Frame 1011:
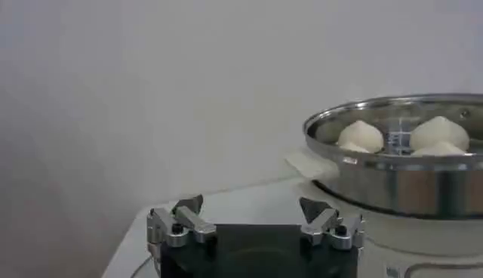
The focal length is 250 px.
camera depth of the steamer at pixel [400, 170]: 26 cm.
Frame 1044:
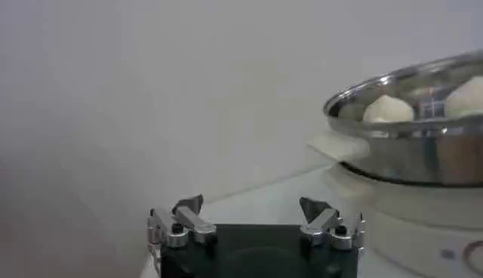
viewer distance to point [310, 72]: 60 cm.
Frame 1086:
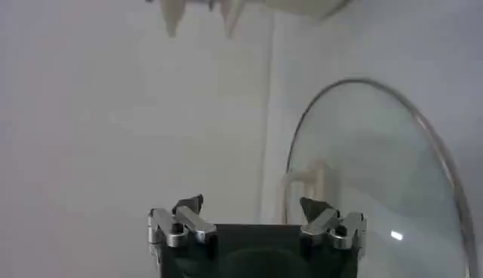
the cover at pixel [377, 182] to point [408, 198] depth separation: 3 cm.
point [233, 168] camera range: 58 cm.
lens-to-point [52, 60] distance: 48 cm.
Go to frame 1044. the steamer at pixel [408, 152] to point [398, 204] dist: 8 cm.
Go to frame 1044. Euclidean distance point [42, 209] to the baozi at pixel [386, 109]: 92 cm.
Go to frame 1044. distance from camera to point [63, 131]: 66 cm.
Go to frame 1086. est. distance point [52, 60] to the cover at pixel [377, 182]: 59 cm.
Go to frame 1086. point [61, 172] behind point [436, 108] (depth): 35 cm.
